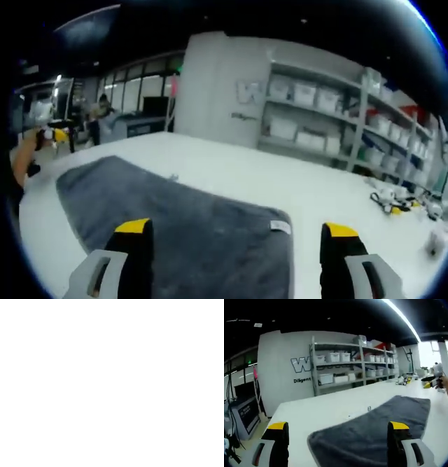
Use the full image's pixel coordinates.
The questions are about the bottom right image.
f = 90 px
### What's the distance to the point at (x=285, y=356) from the camera position?
Approximately 2137 millimetres.

### Report the depth value at the white table @ (x=327, y=410).
Maybe 543 millimetres.

### I need the actual distance from the white table @ (x=327, y=410) to the grey towel @ (x=375, y=434), not the on-screen one.
360 millimetres or so.

### Is the point at (x=356, y=364) more in the foreground than the grey towel @ (x=375, y=434)?
nope

### how far the point at (x=369, y=376) from the point at (x=383, y=413)
Around 2948 millimetres.

### How far from the camera would you say the point at (x=366, y=446) is?
Roughly 200 millimetres.

### camera to the point at (x=350, y=391) longer than camera to the point at (x=369, y=376)?
nope

### Distance of the point at (x=366, y=446) relative to the point at (x=356, y=364)?
Just about 3252 millimetres.

